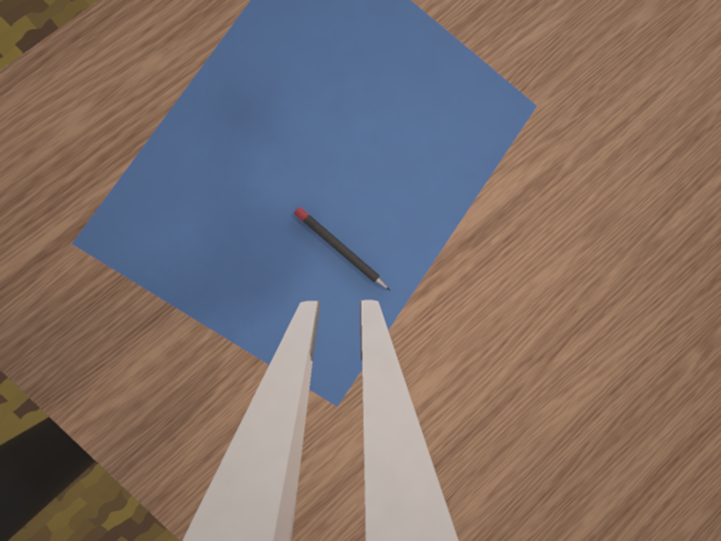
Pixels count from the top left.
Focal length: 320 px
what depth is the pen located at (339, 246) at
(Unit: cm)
About 32.2 cm.

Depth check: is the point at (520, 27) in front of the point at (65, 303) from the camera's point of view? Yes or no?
no

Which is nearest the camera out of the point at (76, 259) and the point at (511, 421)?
The point at (76, 259), I think.

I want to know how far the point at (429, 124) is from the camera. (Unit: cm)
Approximately 34.0 cm.

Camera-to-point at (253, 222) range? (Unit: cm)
31.9 cm or so.

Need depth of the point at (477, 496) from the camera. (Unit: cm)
I'd estimate 36.1 cm.

